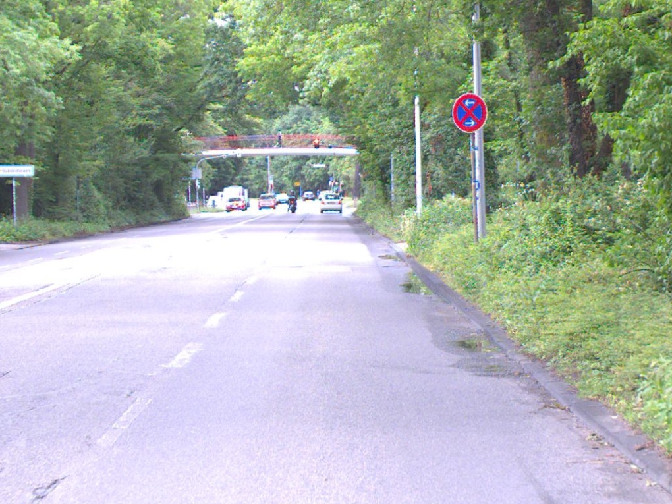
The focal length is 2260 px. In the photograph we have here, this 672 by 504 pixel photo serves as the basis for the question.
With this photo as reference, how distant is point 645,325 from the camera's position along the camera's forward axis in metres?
17.6

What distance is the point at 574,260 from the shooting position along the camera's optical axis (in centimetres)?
2545

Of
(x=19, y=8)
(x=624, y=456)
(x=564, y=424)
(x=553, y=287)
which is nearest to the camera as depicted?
(x=624, y=456)

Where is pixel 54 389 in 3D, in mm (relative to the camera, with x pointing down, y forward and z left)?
(1031, 17094, 2131)

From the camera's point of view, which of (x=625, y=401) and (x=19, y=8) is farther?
(x=19, y=8)

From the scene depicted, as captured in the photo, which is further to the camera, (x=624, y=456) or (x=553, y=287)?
(x=553, y=287)

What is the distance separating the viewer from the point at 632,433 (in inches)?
530

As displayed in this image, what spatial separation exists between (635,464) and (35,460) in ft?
11.0

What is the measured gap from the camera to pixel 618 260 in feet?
80.4

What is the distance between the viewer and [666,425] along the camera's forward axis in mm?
13044

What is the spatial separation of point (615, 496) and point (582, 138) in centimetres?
2341

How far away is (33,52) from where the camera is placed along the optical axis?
6509 centimetres

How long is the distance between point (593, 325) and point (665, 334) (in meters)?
1.79

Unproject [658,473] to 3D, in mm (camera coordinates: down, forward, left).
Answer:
(1154, 11857, -1692)

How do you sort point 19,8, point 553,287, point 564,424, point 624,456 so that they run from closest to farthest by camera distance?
point 624,456, point 564,424, point 553,287, point 19,8

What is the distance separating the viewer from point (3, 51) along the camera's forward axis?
2432 inches

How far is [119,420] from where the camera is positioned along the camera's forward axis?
14942 mm

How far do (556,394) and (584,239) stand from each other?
8807mm

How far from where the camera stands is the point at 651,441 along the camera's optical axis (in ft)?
42.6

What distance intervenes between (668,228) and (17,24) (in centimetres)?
3722

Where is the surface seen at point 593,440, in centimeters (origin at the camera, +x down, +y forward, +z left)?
(114, 1372, -156)

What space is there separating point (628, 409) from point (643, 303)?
4.21 m
